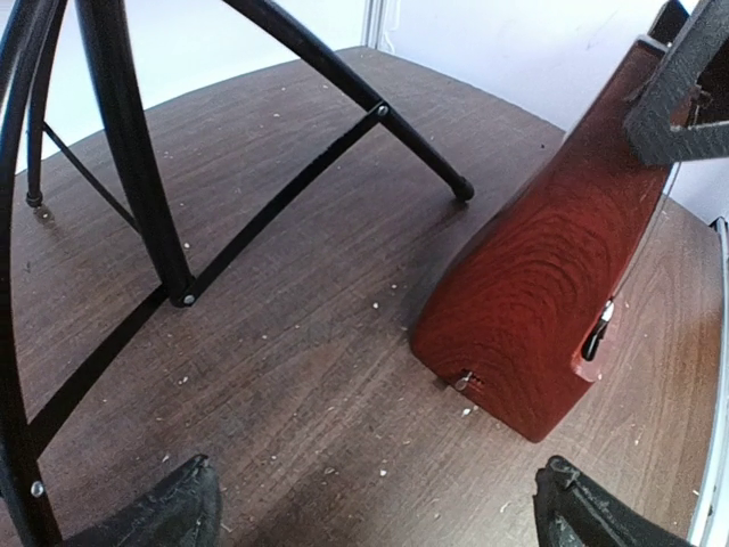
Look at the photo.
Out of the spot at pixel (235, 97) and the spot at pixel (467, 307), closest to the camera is the spot at pixel (467, 307).
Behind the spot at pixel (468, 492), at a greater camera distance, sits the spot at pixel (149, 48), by 20 cm.
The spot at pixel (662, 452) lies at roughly 20 cm from the camera.
